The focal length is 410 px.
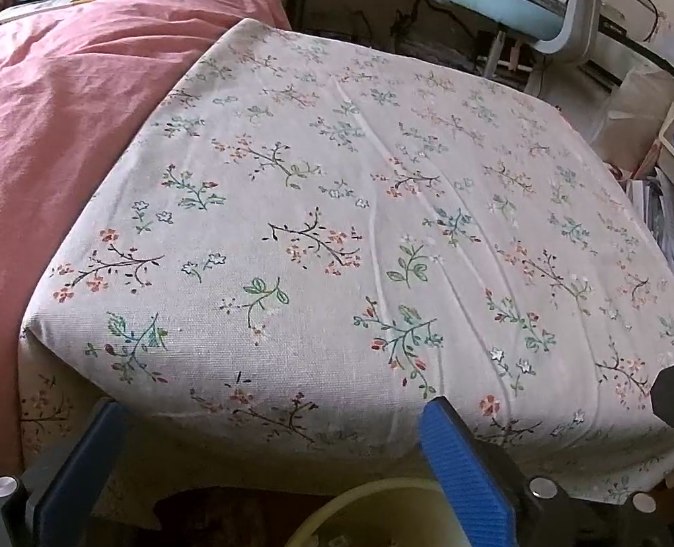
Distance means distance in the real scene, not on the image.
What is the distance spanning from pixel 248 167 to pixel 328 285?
0.11m

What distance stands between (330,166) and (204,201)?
97 mm

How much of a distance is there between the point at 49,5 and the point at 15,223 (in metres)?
0.63

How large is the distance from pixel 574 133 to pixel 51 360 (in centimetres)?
61.9

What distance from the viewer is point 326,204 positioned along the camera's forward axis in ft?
0.83

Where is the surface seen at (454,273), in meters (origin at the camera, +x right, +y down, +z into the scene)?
(0.070, 0.000, 0.236)

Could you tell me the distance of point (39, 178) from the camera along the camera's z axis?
199 millimetres

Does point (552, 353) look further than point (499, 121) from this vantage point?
No

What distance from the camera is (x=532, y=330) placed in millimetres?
217

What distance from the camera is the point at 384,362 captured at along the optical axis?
18.2 cm

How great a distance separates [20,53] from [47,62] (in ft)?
0.39

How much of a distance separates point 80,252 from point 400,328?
0.560ft

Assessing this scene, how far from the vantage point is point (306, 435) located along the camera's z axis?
188mm

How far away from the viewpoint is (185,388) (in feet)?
0.55

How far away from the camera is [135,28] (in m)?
0.34

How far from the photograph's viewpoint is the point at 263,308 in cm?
18.8

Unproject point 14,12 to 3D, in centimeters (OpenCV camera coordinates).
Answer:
(-55.5, -50.0, 45.1)

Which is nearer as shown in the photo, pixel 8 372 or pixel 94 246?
pixel 8 372

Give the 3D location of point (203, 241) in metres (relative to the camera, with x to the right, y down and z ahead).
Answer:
(-0.071, -0.018, 0.210)

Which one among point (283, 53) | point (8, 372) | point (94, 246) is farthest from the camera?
point (283, 53)

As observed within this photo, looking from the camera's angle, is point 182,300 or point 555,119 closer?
point 182,300

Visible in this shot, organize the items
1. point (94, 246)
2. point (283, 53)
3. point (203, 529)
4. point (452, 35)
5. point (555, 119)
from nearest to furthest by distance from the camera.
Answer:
point (94, 246), point (203, 529), point (283, 53), point (555, 119), point (452, 35)

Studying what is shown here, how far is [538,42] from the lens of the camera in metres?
0.72
